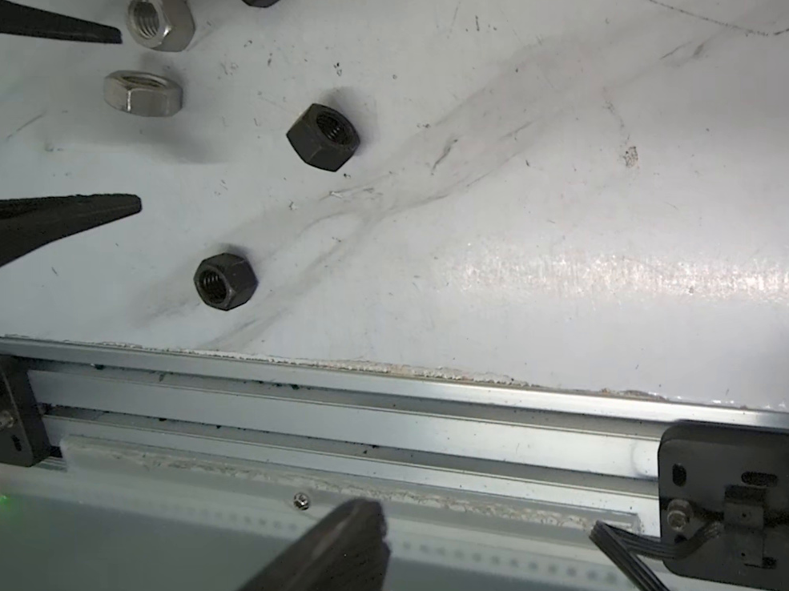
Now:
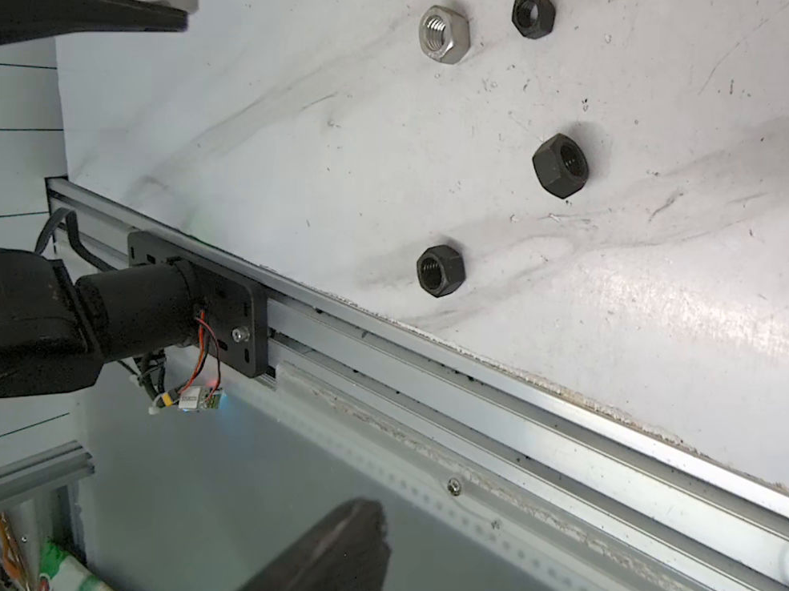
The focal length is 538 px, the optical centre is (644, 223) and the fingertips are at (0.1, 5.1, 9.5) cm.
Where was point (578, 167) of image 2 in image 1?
[345, 135]
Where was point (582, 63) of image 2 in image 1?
[324, 25]
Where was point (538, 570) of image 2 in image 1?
[410, 551]
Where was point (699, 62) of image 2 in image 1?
[441, 3]
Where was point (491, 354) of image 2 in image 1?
[306, 354]
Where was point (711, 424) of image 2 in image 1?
[535, 355]
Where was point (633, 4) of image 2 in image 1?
out of view
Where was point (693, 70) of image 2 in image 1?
[437, 13]
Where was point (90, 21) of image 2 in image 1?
out of view
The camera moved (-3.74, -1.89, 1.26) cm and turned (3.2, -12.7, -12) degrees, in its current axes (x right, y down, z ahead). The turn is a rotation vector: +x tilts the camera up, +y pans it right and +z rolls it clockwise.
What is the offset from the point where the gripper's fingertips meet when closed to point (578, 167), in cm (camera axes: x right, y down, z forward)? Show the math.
Same point in image 1: (345, 135)
Lens distortion: small
Without the rotation = (345, 135) rotated by (-3.2, 12.7, 12) degrees = (506, 129)
Parallax in x = 506 - 578 = -72 px
Pixels from centre = 506 - 644 = -138 px
Depth = (focal length * move right - pixels from centre * move ahead) / parallax = (538 * (-3.74) - (-138) * 1.26) / (-72) = (-2012.12 - (-173.88)) / (-72) = -1838.24 / (-72) = 25.5 cm
Right of the camera: about -3.1 cm
Down from the camera: about -2.5 cm
From the fingertips = (right, down, depth) - fingertips = (-3.1, -2.5, 25.5) - (0.1, 5.1, 9.5) = (-3.2, -7.6, 16.0) cm
Would the fingertips close on that exact spot? no
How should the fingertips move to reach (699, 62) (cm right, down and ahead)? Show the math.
Same point in image 1: (441, 3)
Lens distortion: small
Without the rotation = (441, 3) rotated by (-3.2, 12.7, 12) degrees = (613, 24)
Parallax in x = 613 - 699 = -86 px
Pixels from centre = 613 - 644 = -31 px
Depth = (focal length * move right - pixels from centre * move ahead) / parallax = (538 * (-3.74) - (-31) * 1.26) / (-86) = (-2012.12 - (-39.06)) / (-86) = -1973.06 / (-86) = 22.9 cm
Right of the camera: about 2.4 cm
Down from the camera: about -6.4 cm
From the fingertips = (right, down, depth) - fingertips = (2.4, -6.4, 22.9) - (0.1, 5.1, 9.5) = (2.3, -11.5, 13.4) cm
Would the fingertips close on that exact spot? no
